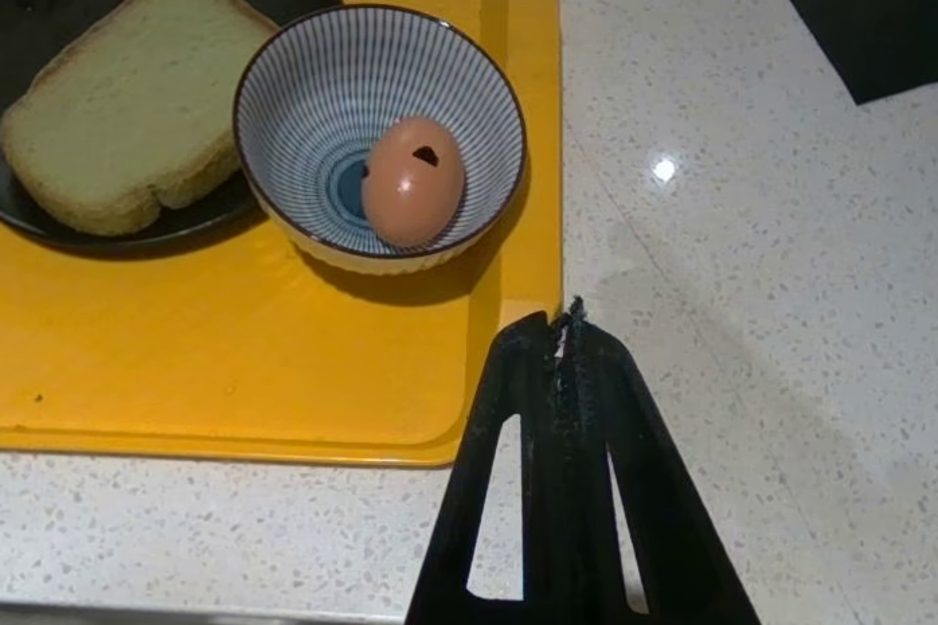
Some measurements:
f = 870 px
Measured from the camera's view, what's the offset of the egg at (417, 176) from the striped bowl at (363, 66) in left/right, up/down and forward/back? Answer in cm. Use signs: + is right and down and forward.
[+2.4, +5.2, -2.5]
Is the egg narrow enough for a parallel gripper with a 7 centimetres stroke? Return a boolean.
True
